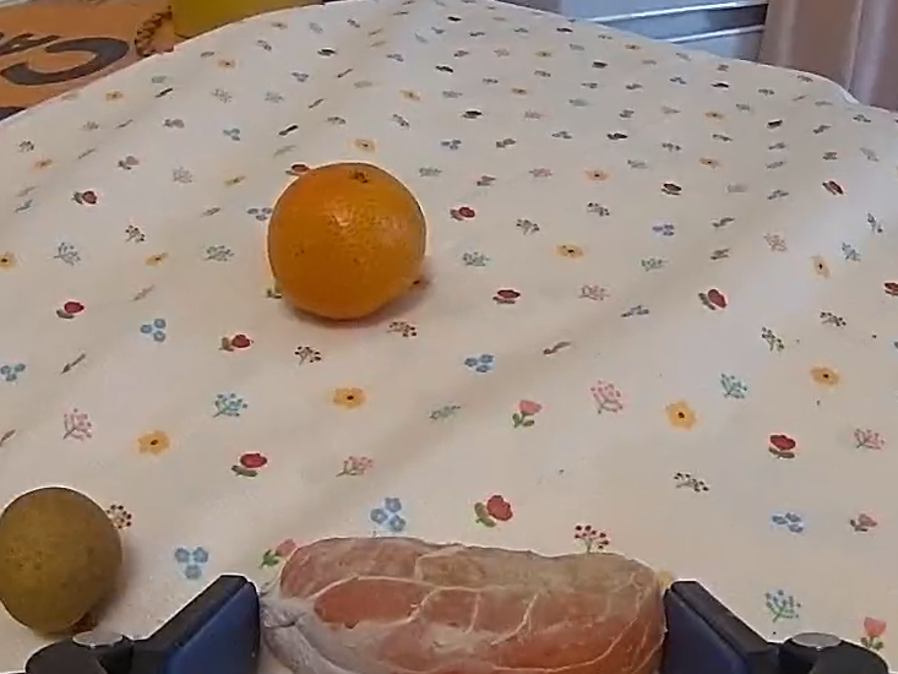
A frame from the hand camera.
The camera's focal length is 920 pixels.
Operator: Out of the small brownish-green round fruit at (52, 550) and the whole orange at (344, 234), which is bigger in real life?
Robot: The whole orange
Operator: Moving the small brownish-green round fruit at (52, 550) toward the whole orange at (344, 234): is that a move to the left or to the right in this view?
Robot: Right
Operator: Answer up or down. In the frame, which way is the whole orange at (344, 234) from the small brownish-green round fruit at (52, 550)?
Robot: Up
